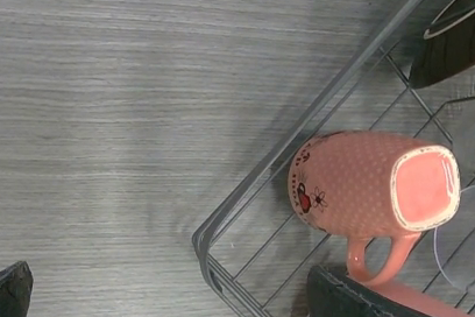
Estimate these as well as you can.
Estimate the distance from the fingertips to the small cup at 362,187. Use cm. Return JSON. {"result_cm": 14.5}
